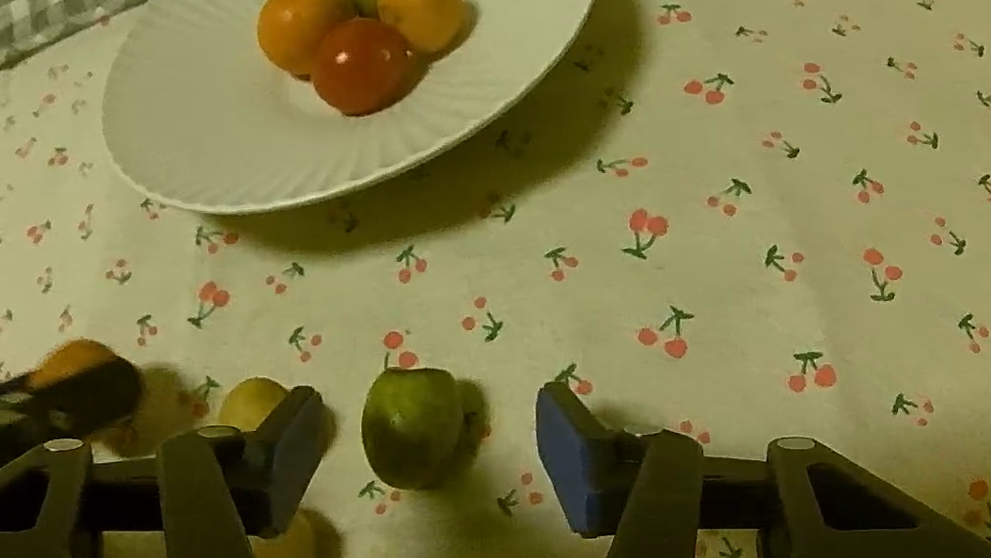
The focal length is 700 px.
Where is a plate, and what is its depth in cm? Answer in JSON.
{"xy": [208, 137], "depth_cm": 26.6}
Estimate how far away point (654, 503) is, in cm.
7.6
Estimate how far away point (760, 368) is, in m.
0.178
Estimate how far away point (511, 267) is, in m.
0.219
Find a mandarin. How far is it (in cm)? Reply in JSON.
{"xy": [75, 359], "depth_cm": 18.5}
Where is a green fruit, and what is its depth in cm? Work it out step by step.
Pixel: (415, 425)
Opposite edges: (361, 429), (464, 429)
Size in the image = 464 - 361 = 103 px
Actual size: about 2.7 cm
Distance = focal length * actual size / size in the image = 700 * 2.7 / 103 = 18.3 cm
